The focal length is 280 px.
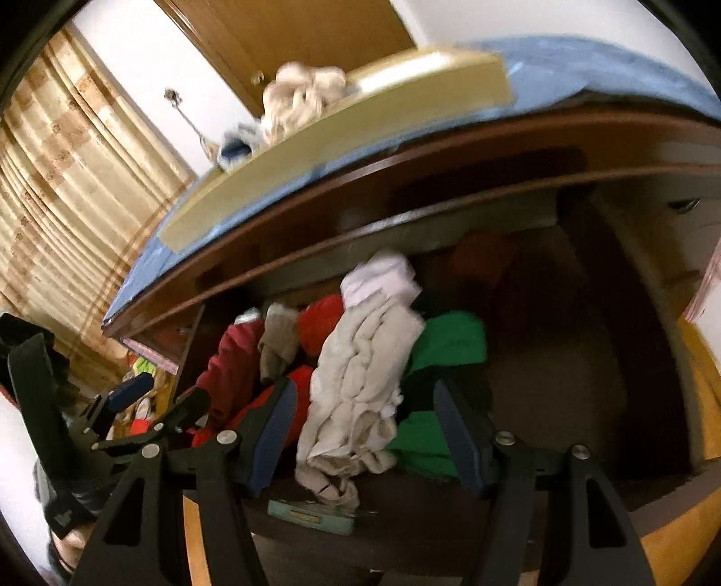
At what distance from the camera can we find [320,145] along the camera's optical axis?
0.428 feet

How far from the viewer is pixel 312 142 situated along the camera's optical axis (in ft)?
0.423

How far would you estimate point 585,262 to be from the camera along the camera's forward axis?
0.178 meters

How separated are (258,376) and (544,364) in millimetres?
270

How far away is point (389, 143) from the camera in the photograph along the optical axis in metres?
0.123

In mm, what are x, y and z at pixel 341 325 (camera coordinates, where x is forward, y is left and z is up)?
(192, 16, -10)

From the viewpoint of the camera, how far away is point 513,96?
92 millimetres

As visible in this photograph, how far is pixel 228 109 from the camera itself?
3.094 feet

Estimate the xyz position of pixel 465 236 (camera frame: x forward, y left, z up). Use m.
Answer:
(0.229, -0.089, 0.066)

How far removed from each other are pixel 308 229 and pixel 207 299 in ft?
0.708

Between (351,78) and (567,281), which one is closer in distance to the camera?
(567,281)

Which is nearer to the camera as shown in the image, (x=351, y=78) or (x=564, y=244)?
(x=564, y=244)

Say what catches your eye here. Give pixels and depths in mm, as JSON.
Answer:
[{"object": "green folded garment", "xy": [446, 347], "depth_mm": 176}]

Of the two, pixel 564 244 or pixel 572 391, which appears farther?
pixel 564 244

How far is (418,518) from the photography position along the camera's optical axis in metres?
0.156

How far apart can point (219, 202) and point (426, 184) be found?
13.7 centimetres

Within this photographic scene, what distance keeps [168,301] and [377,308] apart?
241 mm

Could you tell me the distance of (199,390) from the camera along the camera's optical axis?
16.3cm
